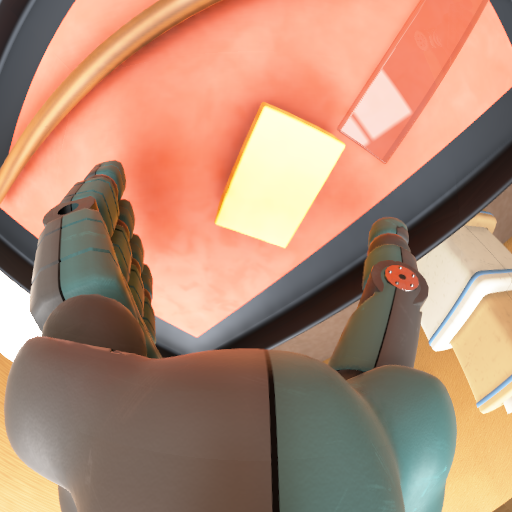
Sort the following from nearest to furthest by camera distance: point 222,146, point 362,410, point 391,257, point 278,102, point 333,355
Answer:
point 362,410 < point 333,355 < point 391,257 < point 278,102 < point 222,146

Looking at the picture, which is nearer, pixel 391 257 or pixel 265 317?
pixel 391 257

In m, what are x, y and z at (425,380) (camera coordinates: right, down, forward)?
(0.037, 0.027, 0.044)

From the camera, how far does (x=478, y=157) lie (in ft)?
0.599

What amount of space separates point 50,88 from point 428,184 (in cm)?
34.9

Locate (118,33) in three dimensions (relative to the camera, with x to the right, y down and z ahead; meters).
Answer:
(-0.084, -0.136, 0.102)

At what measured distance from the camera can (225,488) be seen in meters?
0.018

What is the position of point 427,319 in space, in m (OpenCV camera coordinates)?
(0.456, 0.169, 0.575)

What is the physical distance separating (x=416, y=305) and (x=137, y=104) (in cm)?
21.6

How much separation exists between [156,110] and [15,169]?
0.482 ft

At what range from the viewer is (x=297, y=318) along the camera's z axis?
0.935ft

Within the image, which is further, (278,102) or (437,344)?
(437,344)

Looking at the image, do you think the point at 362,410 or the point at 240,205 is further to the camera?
the point at 240,205

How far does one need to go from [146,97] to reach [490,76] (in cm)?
29.6

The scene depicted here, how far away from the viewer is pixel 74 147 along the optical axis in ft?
0.562

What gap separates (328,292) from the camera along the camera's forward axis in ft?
0.896

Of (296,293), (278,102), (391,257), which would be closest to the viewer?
(391,257)

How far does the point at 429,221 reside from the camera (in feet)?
0.715

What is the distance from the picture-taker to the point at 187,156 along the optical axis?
186mm

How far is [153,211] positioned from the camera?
0.214 metres

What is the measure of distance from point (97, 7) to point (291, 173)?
7.84 inches

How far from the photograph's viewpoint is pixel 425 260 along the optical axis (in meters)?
0.599

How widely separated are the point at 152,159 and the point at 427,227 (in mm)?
256
